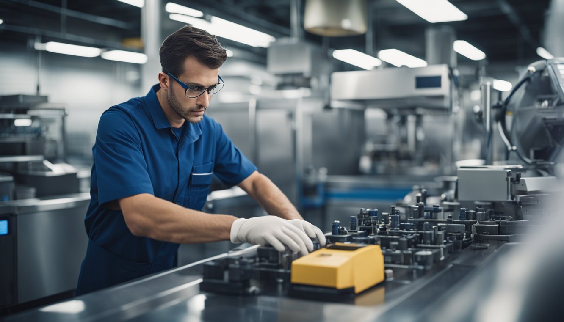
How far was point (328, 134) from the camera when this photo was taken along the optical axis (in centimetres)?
618

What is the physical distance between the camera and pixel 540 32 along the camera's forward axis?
34.6 ft

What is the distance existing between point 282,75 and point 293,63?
12.0 inches

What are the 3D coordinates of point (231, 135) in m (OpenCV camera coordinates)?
(-0.59, -0.30, 5.95)

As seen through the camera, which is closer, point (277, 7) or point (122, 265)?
point (122, 265)

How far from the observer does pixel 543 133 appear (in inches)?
88.0

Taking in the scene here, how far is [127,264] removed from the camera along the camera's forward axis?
1.82m

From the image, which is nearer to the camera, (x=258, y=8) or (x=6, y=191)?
(x=6, y=191)

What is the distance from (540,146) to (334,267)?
1.68 metres

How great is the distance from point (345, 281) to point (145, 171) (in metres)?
0.83

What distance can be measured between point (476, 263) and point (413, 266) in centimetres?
19

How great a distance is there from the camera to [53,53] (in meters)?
6.96

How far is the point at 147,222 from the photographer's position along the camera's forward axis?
4.91ft

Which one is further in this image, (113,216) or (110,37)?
(110,37)

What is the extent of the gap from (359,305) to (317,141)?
16.2 feet

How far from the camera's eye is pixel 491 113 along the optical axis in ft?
7.92

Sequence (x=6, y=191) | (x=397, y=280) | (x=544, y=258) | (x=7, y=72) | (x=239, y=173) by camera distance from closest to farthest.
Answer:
(x=544, y=258) → (x=397, y=280) → (x=239, y=173) → (x=6, y=191) → (x=7, y=72)

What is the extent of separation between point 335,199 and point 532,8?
5689 mm

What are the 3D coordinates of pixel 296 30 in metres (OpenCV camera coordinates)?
(0.15, -1.38, 5.37)

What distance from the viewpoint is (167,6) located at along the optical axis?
14.8ft

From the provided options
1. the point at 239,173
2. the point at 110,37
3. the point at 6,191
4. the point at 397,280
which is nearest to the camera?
the point at 397,280

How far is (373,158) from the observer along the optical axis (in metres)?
8.35

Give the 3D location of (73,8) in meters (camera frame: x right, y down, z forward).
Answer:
(-3.25, -2.38, 7.93)
